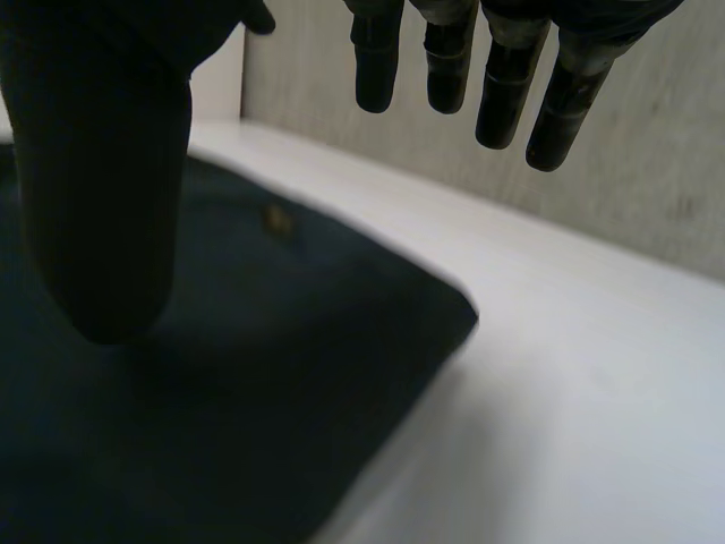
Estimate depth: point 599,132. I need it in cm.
55.6 centimetres, roughly.
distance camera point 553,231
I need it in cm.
59.3 centimetres.
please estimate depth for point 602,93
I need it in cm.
It's about 54.4 centimetres away.
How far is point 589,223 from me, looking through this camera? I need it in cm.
Approximately 59.1 centimetres.
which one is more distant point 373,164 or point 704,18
I think point 373,164.
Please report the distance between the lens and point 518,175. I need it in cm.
That's 63.0 centimetres.
